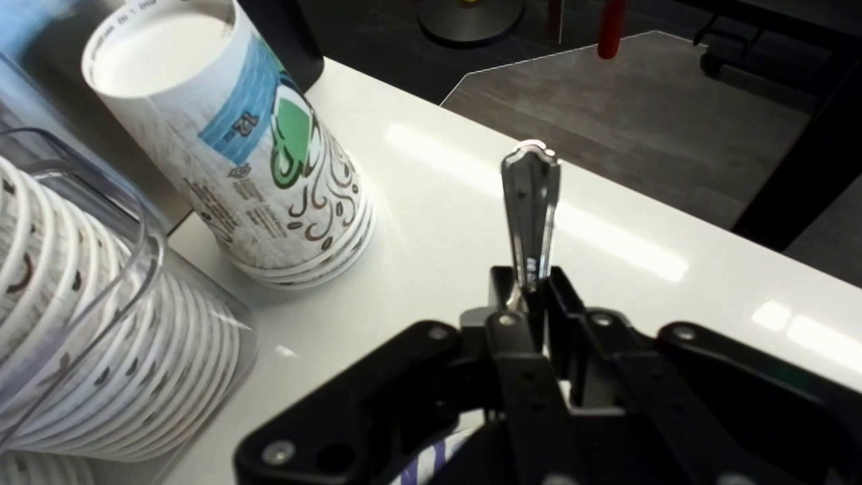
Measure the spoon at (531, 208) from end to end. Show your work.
Physical span ≈ 5.1 cm
Opposite edges: (531, 140), (531, 294)
Span in the image = 294 - 140 = 154 px
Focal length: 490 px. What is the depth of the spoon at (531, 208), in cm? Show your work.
Distance = focal length · physical span / span in the image = 490 · 5.1 / 154 = 16.2 cm
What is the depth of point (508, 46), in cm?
157.4
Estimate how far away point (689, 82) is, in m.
1.404
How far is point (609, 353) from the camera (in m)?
0.110
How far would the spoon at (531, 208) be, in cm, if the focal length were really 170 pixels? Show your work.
Distance = focal length · physical span / span in the image = 170 · 5.1 / 154 = 5.6 cm
